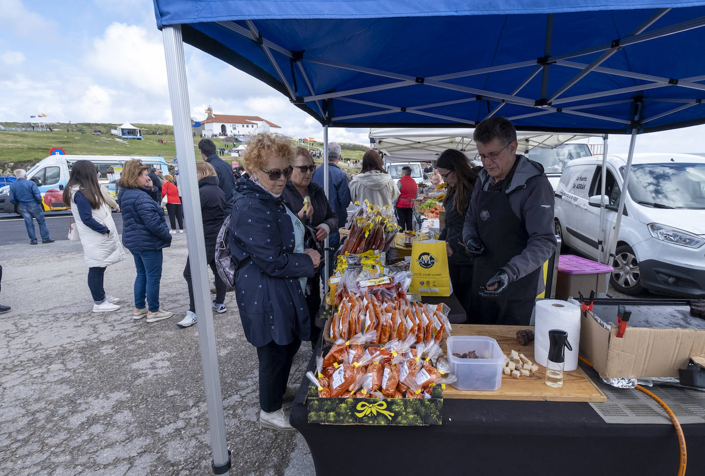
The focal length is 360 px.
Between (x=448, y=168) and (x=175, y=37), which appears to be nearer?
(x=175, y=37)

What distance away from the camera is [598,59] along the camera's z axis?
7.09 ft

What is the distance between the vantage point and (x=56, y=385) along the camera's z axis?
304cm

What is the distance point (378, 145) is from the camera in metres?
10.1

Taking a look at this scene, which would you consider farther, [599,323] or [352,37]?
[352,37]

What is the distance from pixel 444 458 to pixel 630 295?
15.8 feet

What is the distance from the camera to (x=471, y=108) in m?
3.94

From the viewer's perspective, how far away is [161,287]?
5.56 meters

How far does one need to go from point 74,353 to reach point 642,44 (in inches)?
215

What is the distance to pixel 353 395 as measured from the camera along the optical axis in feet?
4.21

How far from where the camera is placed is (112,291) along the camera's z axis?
5391 millimetres

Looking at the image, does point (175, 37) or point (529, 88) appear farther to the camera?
point (529, 88)

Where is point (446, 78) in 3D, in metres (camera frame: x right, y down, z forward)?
(0.73, -1.24, 2.77)

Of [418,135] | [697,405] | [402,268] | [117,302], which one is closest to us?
[697,405]

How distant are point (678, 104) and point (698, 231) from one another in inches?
67.9

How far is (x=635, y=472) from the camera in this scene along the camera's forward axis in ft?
4.27

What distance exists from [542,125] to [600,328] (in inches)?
145

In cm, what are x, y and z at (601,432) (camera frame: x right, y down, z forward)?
(87, 68, 124)

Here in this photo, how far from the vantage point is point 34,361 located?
3441 mm

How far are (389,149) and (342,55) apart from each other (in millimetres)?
9124

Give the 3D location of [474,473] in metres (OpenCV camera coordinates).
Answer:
(0.46, 0.90, 1.35)

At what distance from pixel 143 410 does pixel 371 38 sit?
3.11 m

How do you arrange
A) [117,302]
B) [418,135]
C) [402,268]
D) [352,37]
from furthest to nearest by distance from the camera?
1. [418,135]
2. [117,302]
3. [402,268]
4. [352,37]
